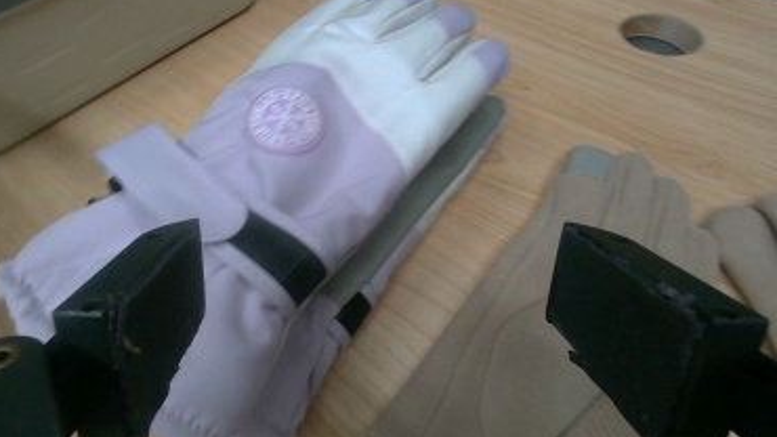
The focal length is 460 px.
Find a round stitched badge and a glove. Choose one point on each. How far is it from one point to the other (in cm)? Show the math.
Round stitched badge: at (284, 116), depth ≈ 17.2 cm
Glove: at (297, 160), depth ≈ 16.5 cm
Offset in the image plane ≈ 1.8 cm
Depth offset = 17.2 - 16.5 = 0.7 cm
Distance = sqrt(offset in the image plane^2 + depth offset^2) = sqrt(1.8^2 + 0.7^2) = 1.9 cm
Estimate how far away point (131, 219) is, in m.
0.158
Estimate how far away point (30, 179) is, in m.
0.269
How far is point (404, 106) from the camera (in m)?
0.182
